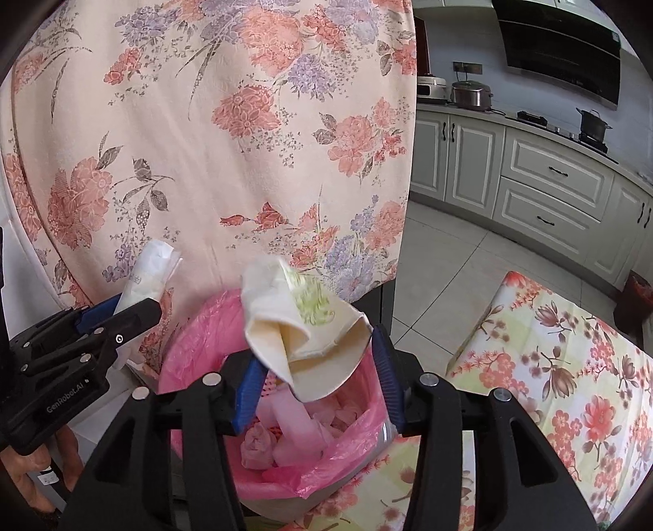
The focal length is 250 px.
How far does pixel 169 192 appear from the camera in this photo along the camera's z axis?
0.829ft

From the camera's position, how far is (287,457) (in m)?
0.240

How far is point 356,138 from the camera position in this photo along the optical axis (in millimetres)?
399

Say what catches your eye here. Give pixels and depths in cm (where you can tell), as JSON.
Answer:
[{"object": "pink-lined bin", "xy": [196, 326], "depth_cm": 27.1}, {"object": "crumpled paper cup", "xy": [304, 330]}]

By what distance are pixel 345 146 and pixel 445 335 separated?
0.898 meters

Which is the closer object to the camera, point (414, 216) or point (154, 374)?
point (154, 374)

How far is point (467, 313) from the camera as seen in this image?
3.416 ft

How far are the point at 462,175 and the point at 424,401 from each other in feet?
5.725

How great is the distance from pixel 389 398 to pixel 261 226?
0.324 meters

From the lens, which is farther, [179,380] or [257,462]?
[257,462]

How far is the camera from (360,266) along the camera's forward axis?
565 mm

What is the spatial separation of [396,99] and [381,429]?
1.775ft

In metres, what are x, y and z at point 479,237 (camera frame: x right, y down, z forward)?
(1.012, -0.218, 1.453)

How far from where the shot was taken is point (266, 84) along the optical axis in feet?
0.803

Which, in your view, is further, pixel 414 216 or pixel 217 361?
pixel 414 216

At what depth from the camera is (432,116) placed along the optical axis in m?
1.337

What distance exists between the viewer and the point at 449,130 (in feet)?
4.285

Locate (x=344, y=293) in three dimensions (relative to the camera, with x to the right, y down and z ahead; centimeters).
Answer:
(3.7, 5.2, 55.3)
